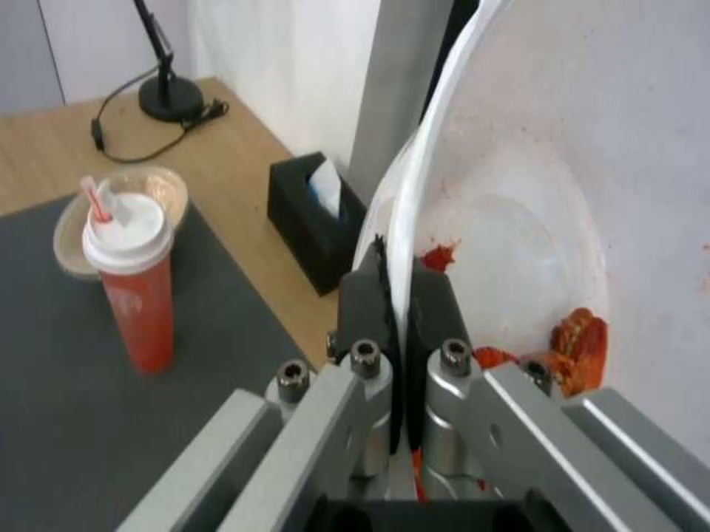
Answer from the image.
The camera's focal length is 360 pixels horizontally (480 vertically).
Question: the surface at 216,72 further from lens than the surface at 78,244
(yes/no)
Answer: Yes

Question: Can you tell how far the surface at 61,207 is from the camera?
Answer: About 639 mm.

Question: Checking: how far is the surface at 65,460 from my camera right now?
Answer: I'd say 434 mm.

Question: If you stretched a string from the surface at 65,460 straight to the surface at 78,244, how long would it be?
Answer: ~237 mm

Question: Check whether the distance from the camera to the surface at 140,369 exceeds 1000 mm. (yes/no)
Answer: No

